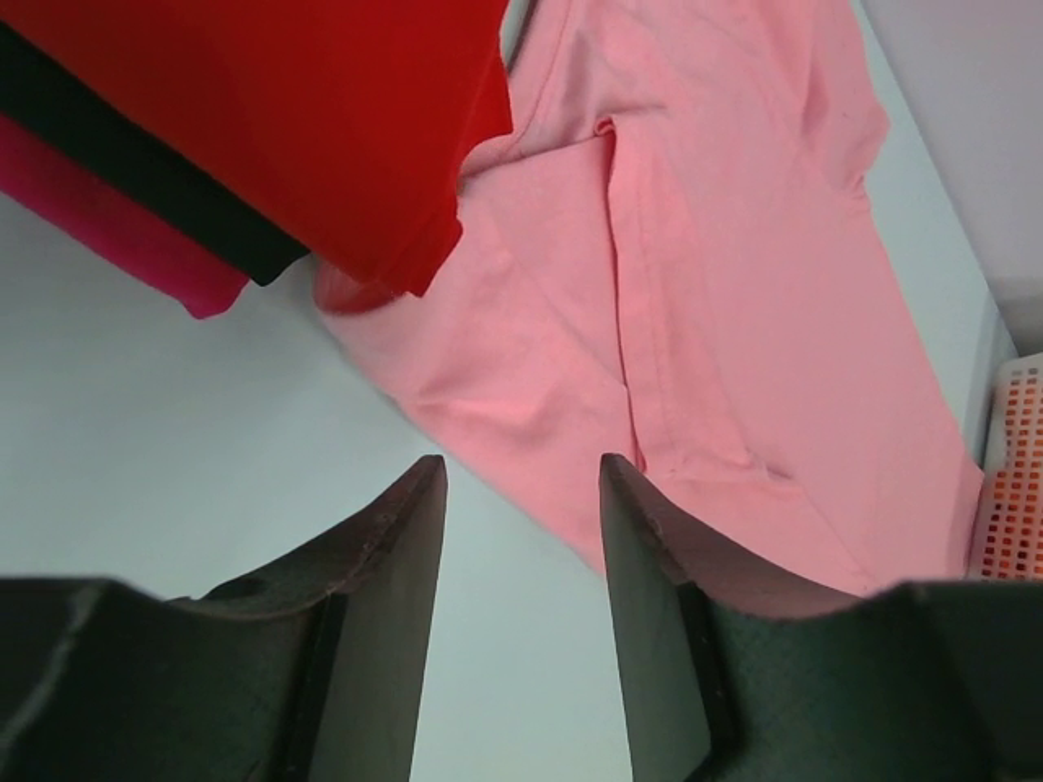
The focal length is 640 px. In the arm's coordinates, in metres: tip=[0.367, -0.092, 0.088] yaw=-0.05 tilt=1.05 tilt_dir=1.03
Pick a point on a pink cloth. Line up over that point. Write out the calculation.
Pink cloth: at (41, 178)
Where the gripper would land: (368, 448)
Gap right in the picture ≈ -0.087 m
Gap up in the picture ≈ 0.064 m
Picture right, in the arm's axes = (cos(yaw), sin(yaw)) = (cos(-0.05), sin(-0.05)) = (0.999, -0.050)
Picture up, in the arm's axes = (-sin(yaw), cos(yaw)) = (0.050, 0.999)
Move = gap right · picture right + gap up · picture up = -0.087 · (0.999, -0.050) + 0.064 · (0.050, 0.999) = (-0.084, 0.068) m
Goal = tip + move = (0.367, -0.092) + (-0.084, 0.068) = (0.283, -0.024) m
Length of the move = √((-0.084)² + 0.068²) = 0.108 m
Lined up to begin with (within 0.02 m)? 0.108 ≥ 0.02, so no
